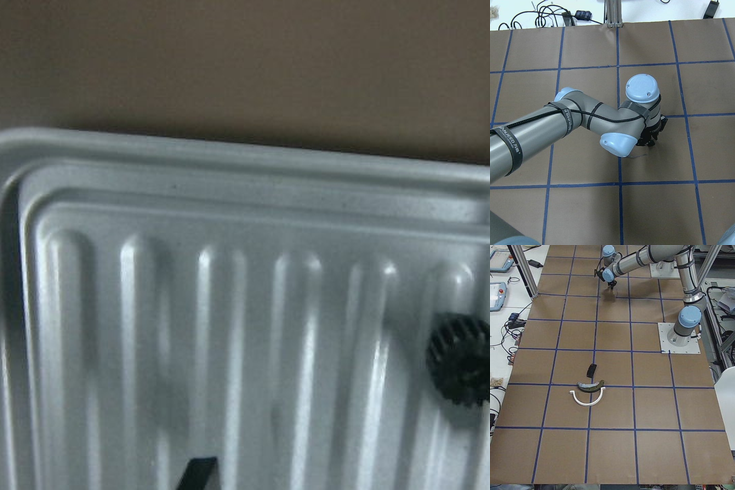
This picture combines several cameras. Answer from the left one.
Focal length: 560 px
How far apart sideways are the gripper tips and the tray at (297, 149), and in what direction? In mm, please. Left 19 mm.
